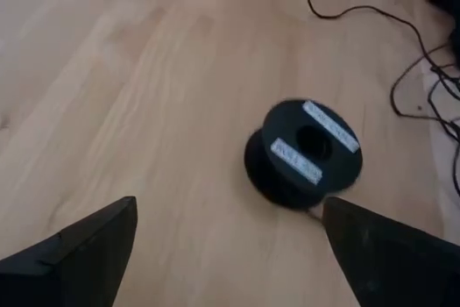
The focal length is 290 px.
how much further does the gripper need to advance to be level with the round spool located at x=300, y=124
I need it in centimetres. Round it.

Roughly 8 centimetres ahead of the tips.

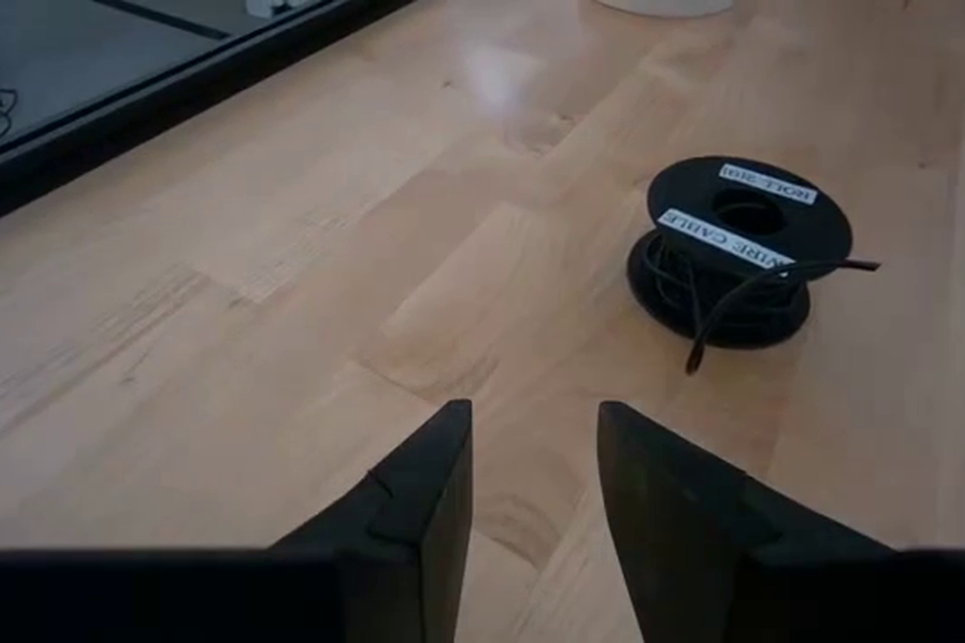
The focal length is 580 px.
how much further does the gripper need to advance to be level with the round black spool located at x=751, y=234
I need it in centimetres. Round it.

Roughly 9 centimetres ahead of the tips.

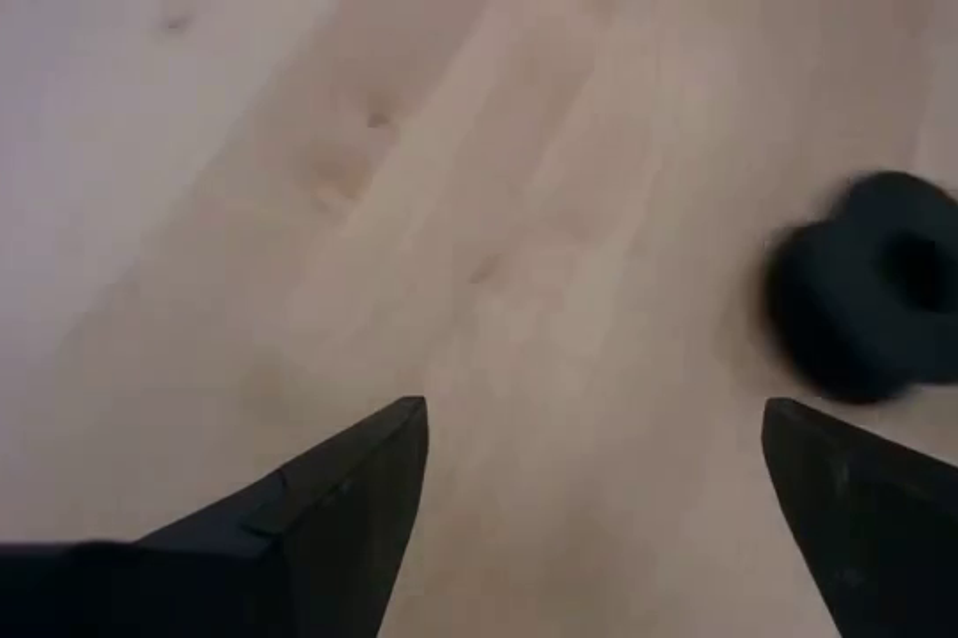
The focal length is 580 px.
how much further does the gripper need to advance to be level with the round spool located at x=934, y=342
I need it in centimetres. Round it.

Roughly 7 centimetres ahead of the tips.

